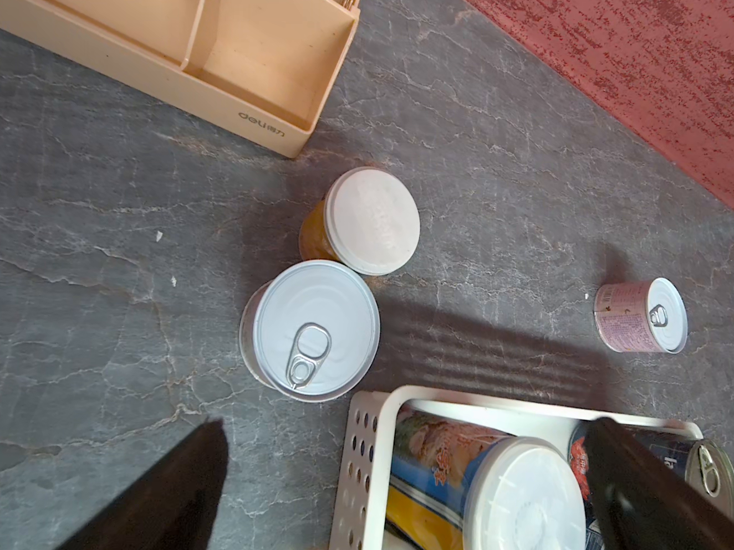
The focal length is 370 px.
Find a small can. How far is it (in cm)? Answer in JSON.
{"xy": [640, 313], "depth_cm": 39.5}
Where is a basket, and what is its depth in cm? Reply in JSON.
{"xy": [223, 55], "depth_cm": 28.2}
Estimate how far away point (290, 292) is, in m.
0.216
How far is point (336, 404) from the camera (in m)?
0.271
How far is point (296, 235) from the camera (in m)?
0.286
